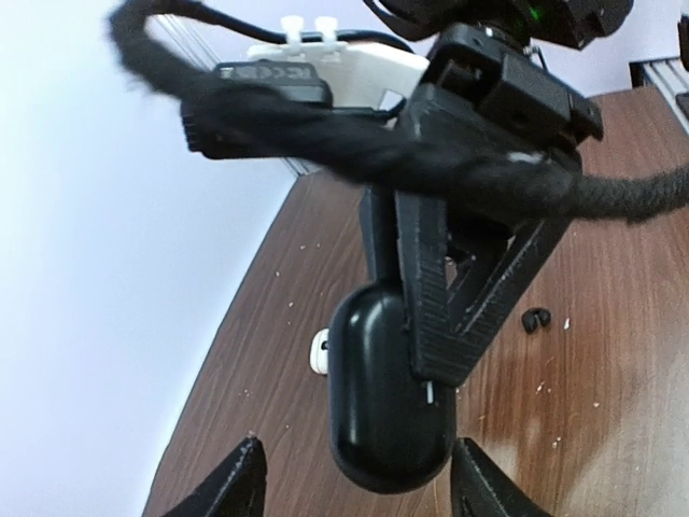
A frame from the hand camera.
the spot at x=531, y=402 camera range	25.3 centimeters
measured distance the spot at x=657, y=297 to the spot at x=607, y=500	16.8 centimeters
depth reading for the spot at x=86, y=341	42.6 centimeters
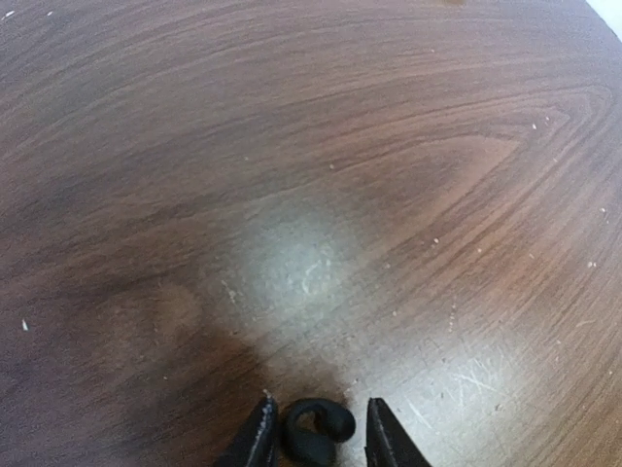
the spot at x=348, y=393 camera range	10.9 centimeters
measured distance the spot at x=348, y=393 to the spot at x=149, y=339	7.4 centimeters
depth reading for the spot at x=107, y=396	9.3 centimeters
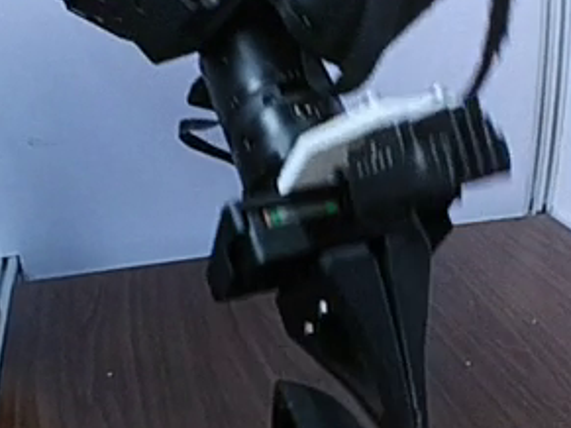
the spot at x=405, y=254 camera range	25.0 centimeters
measured distance the spot at x=252, y=421 to the spot at x=432, y=366	17.2 centimeters
depth reading for the spot at x=252, y=421	49.8 centimeters
